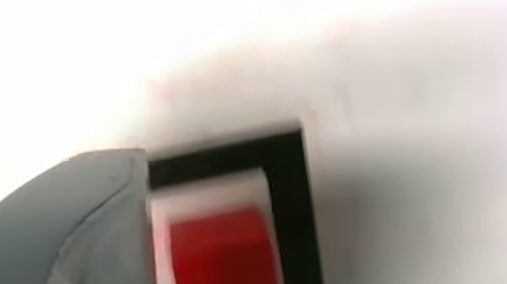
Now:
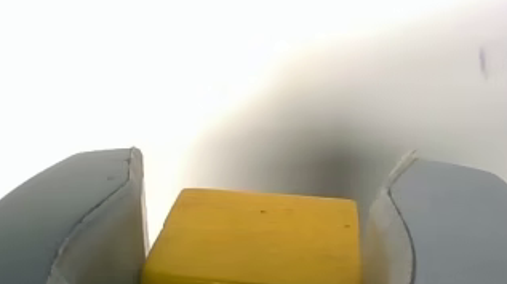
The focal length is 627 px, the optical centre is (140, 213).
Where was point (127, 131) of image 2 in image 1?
out of view
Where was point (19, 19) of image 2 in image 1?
out of view
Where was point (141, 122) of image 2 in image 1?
out of view
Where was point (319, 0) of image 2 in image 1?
out of view
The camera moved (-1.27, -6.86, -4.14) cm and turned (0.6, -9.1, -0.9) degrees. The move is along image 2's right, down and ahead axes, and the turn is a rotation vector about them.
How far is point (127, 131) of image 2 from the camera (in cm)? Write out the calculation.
Same point in image 1: out of view, so can't triangulate
Depth by eye: about 28.1 cm
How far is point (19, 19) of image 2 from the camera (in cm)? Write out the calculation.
Same point in image 1: out of view, so can't triangulate
Depth by eye: about 27.1 cm
